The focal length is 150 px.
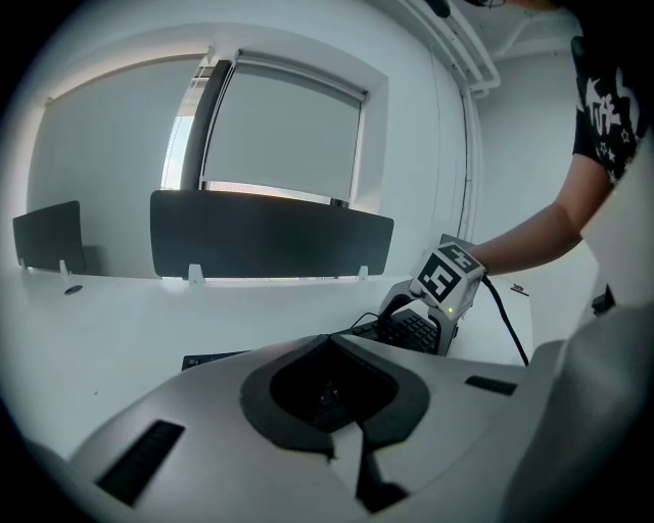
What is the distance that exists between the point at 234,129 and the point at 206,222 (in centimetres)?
46.5

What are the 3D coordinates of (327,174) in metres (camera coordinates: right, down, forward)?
(-0.003, -0.421, 0.685)

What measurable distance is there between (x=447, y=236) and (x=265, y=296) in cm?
97.4

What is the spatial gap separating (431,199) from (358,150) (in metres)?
0.526

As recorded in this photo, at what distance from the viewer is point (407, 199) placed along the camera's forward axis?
2.277 feet

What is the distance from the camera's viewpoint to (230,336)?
21.7cm

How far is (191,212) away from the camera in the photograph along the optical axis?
11.79 inches

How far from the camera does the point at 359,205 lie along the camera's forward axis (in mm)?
740

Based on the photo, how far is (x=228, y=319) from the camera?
0.255m

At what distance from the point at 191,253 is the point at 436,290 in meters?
0.524

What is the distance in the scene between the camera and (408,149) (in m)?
0.619

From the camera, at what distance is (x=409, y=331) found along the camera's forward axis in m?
0.268

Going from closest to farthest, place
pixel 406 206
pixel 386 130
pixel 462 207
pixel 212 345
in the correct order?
1. pixel 212 345
2. pixel 386 130
3. pixel 406 206
4. pixel 462 207

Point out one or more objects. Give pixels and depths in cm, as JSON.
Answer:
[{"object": "keyboard", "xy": [408, 330], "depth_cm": 27.1}]

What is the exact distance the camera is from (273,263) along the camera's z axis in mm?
425

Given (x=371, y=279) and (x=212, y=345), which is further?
(x=371, y=279)

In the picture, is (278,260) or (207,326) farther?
(278,260)

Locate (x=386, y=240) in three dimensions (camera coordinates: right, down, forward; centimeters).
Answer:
(23.1, -8.2, 58.3)
